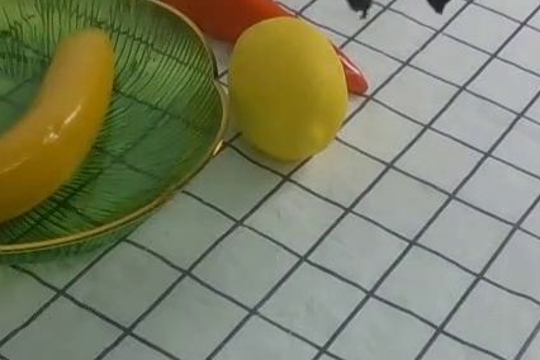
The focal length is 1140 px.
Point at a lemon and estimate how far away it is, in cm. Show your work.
Position in the image: (287, 80)
Edges: (275, 17), (300, 158)
Size in pixels = √((300 − 275)² + (158 − 17)²) = 143 px
True size ≈ 7.4 cm
Depth = focal length × true size / size in pixels = 1140 × 7.4 / 143 = 59.0 cm
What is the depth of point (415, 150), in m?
0.68
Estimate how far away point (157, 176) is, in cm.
60.5
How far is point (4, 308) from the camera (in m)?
0.55
